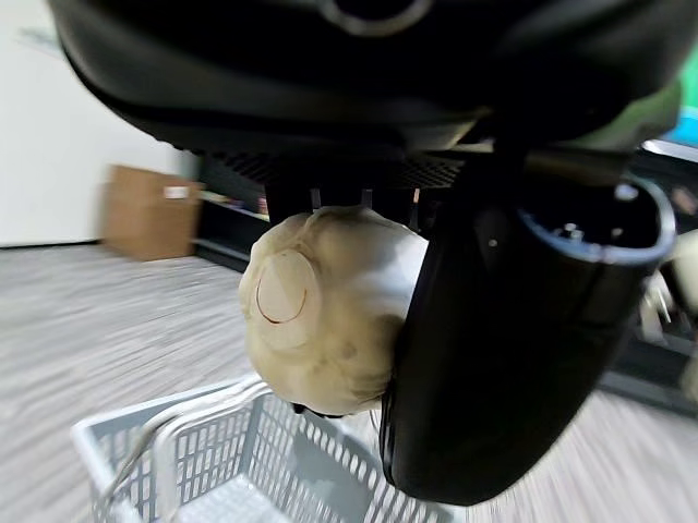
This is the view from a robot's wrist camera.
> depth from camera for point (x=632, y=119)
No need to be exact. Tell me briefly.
51 millimetres, roughly.
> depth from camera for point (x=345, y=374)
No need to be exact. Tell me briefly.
84 millimetres, roughly.
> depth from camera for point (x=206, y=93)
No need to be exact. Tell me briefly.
50 millimetres, roughly.
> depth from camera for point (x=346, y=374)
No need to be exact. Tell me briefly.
84 millimetres, roughly.
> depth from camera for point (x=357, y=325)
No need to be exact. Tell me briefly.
82 millimetres, roughly.
